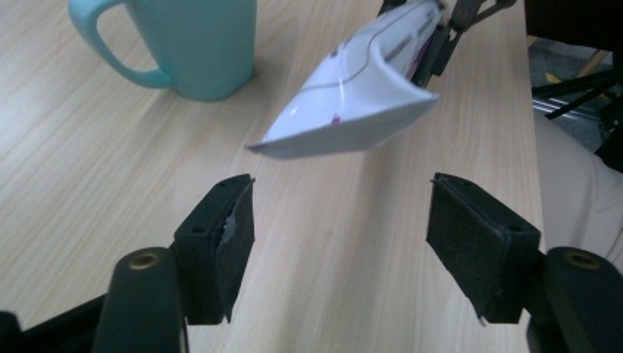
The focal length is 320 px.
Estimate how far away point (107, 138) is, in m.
0.23
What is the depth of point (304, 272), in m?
0.20
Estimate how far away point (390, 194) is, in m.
0.23
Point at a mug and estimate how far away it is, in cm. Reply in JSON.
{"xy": [197, 33], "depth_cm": 19.1}
